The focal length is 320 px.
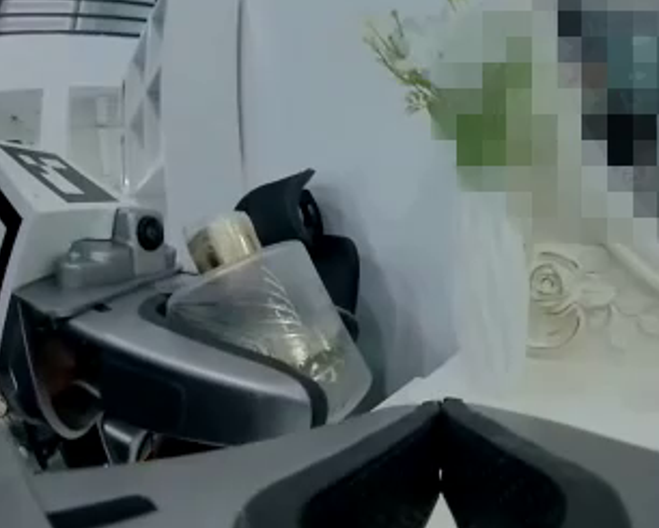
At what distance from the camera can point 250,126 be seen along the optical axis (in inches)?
39.21

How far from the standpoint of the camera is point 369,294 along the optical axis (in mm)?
666

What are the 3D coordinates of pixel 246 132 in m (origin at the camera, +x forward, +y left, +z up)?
(1.021, 0.275, 0.402)

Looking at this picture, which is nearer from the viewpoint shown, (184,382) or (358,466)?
(358,466)

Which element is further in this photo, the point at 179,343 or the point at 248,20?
the point at 248,20

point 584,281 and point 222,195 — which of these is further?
point 222,195

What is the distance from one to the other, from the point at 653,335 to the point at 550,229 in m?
0.153

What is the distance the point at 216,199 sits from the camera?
40.39 inches

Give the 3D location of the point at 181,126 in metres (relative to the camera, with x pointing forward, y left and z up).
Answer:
(0.950, 0.454, 0.390)

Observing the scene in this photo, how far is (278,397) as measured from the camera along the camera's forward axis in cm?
10.0

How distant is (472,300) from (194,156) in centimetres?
96.2

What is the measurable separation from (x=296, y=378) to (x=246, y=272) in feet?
0.143

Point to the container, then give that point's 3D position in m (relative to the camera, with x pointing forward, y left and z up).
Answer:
[244,296], at (0.127, 0.032, -0.012)

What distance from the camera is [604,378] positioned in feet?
0.782

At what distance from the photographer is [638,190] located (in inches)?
7.94

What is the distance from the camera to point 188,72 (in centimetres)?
94.1

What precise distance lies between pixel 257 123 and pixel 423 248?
689 mm

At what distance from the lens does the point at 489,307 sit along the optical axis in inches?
9.70
